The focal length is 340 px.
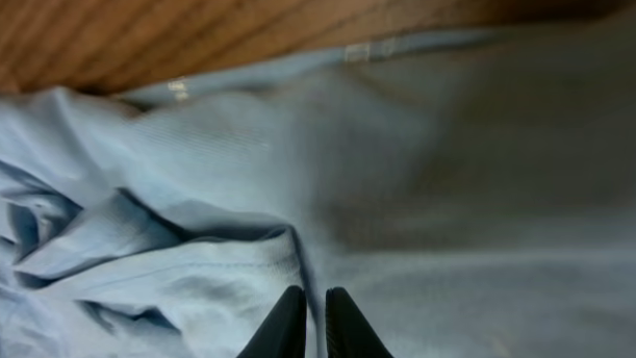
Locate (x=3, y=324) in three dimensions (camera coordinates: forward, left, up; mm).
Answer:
(250, 238, -110)

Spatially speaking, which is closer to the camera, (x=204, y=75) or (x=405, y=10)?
(x=405, y=10)

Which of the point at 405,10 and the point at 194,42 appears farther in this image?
the point at 194,42

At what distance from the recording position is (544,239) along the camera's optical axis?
85mm

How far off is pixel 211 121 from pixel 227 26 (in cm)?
3.0

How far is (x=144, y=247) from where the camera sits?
0.130 metres

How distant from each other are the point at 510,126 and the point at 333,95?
45 mm

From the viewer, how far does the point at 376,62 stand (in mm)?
88

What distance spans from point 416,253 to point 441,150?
3.1cm

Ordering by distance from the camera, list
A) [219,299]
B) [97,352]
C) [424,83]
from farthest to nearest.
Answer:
[97,352] → [219,299] → [424,83]

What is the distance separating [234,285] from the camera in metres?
0.123

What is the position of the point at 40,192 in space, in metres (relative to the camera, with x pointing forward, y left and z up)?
(0.144, 0.121, -0.006)

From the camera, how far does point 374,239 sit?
100mm

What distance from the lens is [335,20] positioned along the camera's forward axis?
0.302 ft

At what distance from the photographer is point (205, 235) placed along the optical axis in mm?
126

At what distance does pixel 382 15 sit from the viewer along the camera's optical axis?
87mm

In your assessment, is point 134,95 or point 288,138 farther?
point 134,95

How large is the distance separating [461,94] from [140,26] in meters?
0.108

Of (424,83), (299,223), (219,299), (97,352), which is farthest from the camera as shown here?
(97,352)

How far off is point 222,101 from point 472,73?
7.1 centimetres

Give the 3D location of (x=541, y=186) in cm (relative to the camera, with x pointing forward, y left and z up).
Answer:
(8.2, -5.5, -0.2)

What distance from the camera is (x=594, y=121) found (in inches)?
3.02

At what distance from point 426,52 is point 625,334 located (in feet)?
0.296
